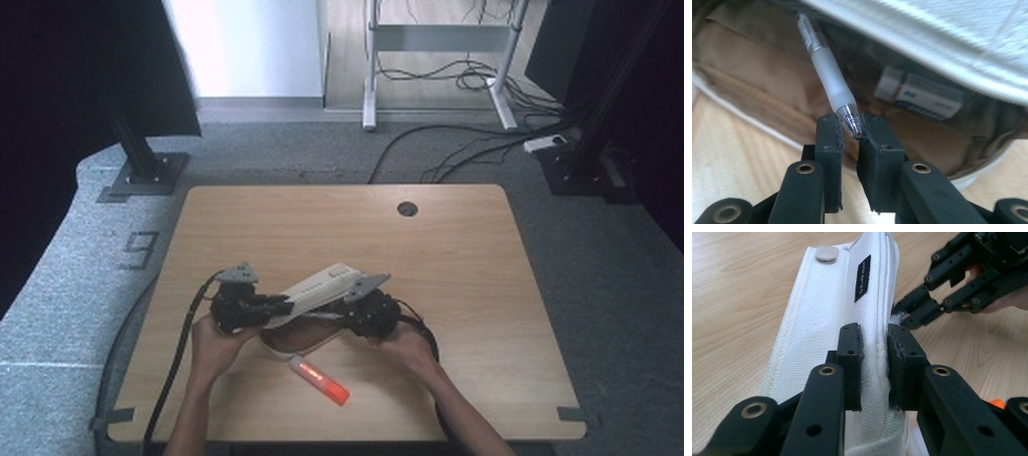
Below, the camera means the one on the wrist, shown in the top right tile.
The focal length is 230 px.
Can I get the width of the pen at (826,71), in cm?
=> 1.0 cm.
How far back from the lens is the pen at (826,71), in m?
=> 0.111 m.
